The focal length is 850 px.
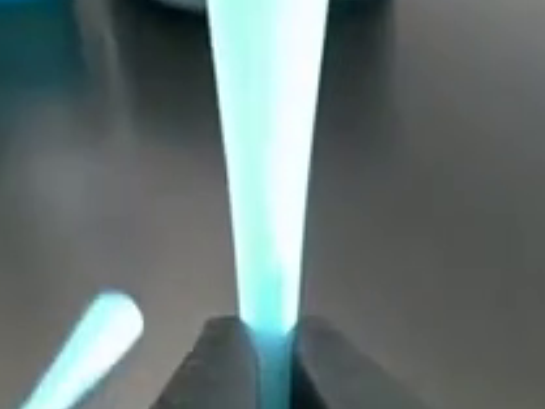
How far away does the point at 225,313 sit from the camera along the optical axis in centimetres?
27.5

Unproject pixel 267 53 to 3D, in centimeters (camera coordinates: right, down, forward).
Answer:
(-0.1, -2.0, 11.2)

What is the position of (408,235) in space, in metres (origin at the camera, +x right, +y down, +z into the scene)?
(0.046, 0.011, 0.301)

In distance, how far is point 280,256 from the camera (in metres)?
0.108

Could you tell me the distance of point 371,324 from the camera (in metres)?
0.279

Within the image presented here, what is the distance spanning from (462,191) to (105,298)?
135 millimetres

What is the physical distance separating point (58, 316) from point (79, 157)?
0.214ft

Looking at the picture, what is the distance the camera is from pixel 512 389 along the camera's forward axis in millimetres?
272

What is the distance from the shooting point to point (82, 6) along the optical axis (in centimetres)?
35.2

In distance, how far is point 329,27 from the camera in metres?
0.360

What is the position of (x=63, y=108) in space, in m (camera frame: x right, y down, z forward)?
(-0.080, -0.037, 0.319)

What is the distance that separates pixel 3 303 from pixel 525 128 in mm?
206

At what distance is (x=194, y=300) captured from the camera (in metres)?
0.277

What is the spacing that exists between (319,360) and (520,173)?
9.83 inches

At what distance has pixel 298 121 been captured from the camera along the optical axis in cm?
11.2

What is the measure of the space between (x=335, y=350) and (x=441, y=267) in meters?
0.207

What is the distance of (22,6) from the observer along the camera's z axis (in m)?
0.349

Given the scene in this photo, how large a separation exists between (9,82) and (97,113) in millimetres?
38
